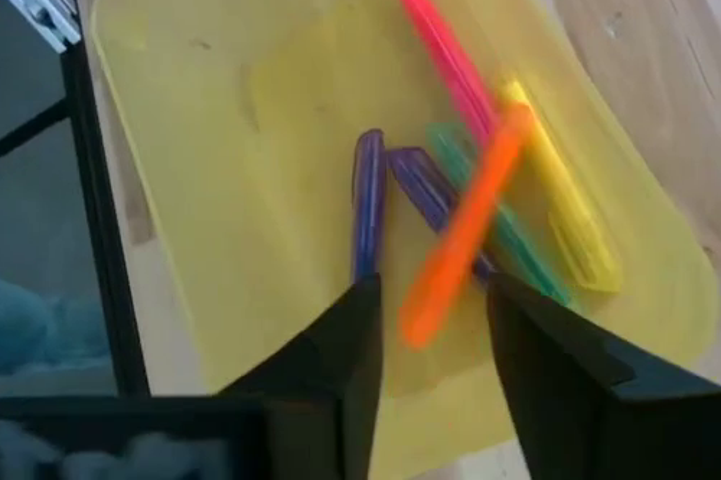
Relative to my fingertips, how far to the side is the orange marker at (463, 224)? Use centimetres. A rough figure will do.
1 to the right
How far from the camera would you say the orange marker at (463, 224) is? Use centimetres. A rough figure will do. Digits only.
15
